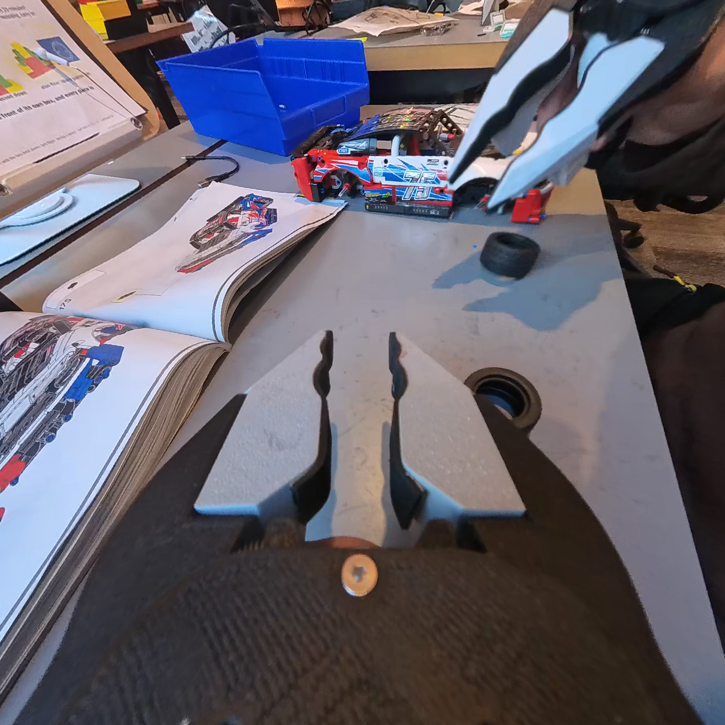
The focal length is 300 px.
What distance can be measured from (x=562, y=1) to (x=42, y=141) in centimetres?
47.6

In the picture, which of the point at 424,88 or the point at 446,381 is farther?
the point at 424,88

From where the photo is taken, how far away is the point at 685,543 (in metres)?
0.143

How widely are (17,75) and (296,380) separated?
1.654 feet

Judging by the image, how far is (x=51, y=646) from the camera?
0.452 feet

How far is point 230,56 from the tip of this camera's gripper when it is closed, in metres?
0.759

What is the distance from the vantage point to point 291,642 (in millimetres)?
43

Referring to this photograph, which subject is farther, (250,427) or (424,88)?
(424,88)

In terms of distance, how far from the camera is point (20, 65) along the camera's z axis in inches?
12.61

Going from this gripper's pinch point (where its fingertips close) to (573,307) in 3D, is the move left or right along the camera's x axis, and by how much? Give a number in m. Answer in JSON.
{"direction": "right", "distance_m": 0.167}

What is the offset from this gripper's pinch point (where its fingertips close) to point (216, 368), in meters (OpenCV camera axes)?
(-0.110, 0.019, 0.079)

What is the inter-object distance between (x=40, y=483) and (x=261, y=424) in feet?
0.554

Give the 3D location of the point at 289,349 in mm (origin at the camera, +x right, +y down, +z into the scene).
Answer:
(-57, -10, 237)

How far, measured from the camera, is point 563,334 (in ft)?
0.738

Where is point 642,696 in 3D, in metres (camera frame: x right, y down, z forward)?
(0.037, 0.044, 0.040)

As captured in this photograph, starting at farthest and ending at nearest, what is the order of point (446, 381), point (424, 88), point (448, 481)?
1. point (424, 88)
2. point (446, 381)
3. point (448, 481)

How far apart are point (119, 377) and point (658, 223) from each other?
6.892 feet

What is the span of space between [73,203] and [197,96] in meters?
0.270

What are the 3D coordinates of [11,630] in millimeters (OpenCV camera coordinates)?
(-148, 113, 128)

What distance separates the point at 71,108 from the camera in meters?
0.347

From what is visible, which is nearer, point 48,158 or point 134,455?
point 134,455

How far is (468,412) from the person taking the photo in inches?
3.45

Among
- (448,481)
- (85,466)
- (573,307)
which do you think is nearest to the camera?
(448,481)

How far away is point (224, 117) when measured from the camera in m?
0.503

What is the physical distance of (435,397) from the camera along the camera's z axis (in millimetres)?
93

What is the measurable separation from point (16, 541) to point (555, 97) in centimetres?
41.4

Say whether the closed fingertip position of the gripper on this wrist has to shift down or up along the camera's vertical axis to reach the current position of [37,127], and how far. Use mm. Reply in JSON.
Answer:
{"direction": "up", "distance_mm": 231}
